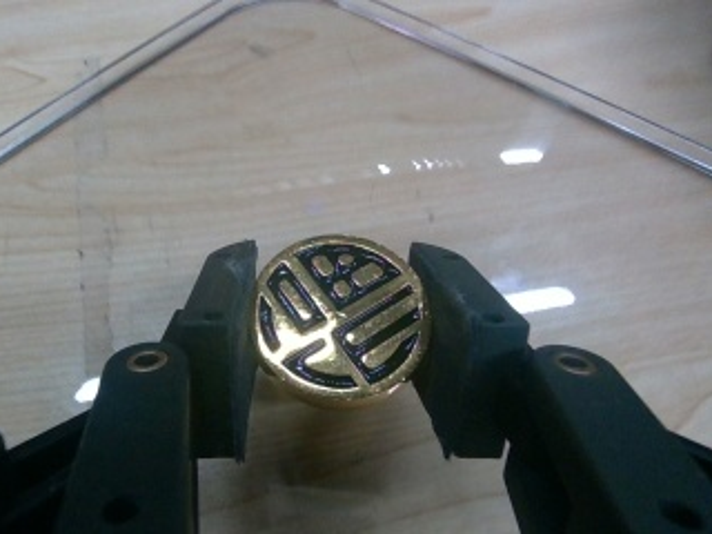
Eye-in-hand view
true width of the round black-and-gold disc ... 31 mm
the round black-and-gold disc z distance from camera ... 85 mm
